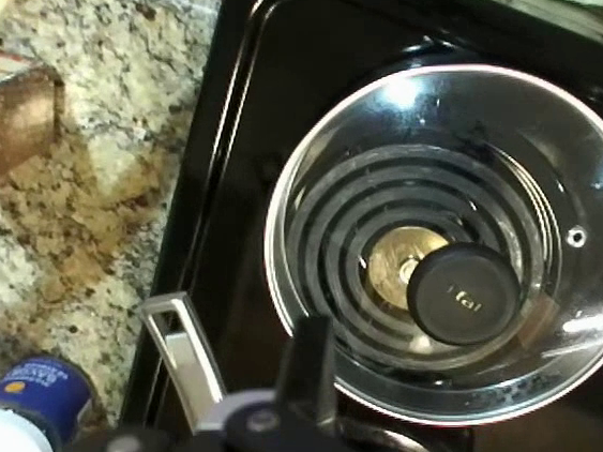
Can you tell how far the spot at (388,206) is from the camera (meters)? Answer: 0.438 meters.
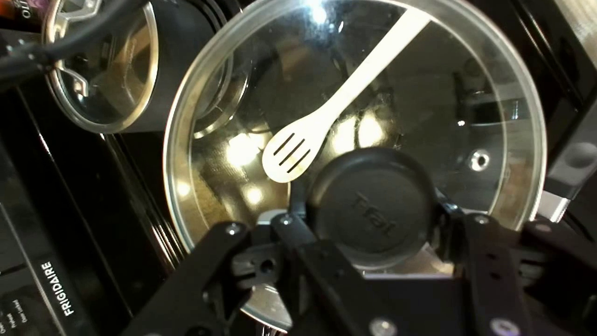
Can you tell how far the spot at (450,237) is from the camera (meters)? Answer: 0.142 meters.
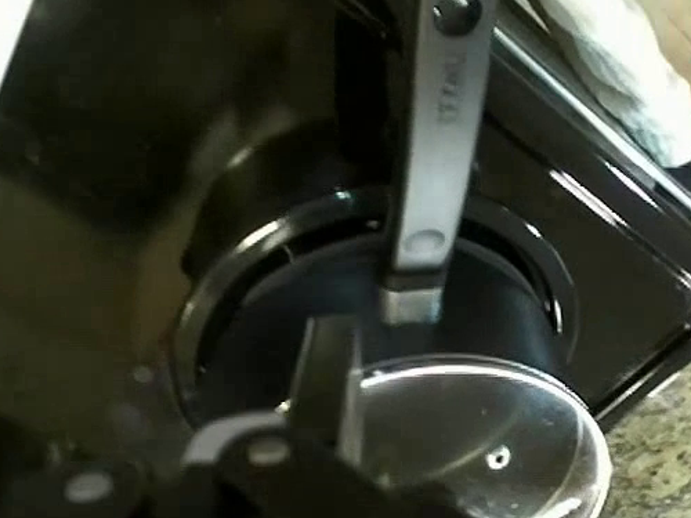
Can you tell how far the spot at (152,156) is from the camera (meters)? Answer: 0.492 meters.
